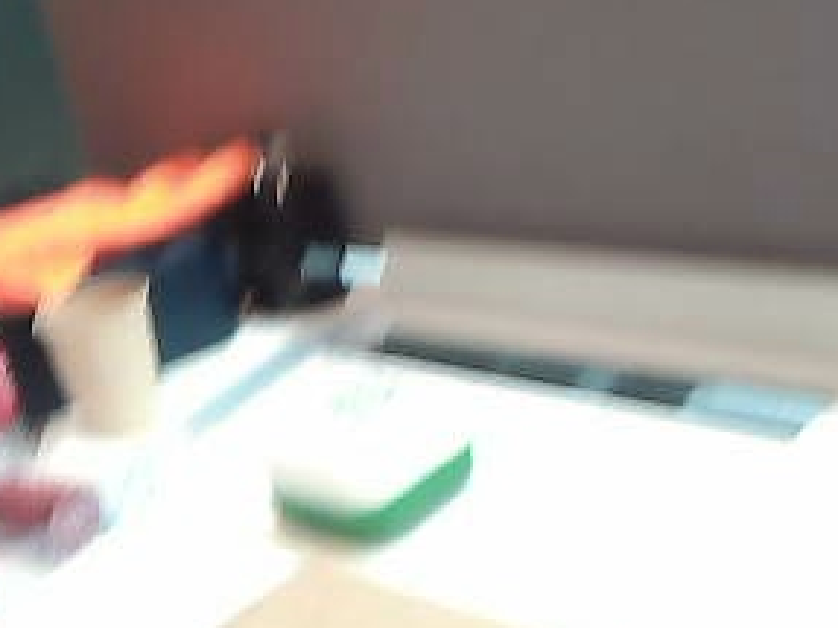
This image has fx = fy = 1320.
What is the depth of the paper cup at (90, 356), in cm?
85.3
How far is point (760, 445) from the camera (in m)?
0.70
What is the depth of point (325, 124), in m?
1.03
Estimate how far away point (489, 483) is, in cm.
71.8
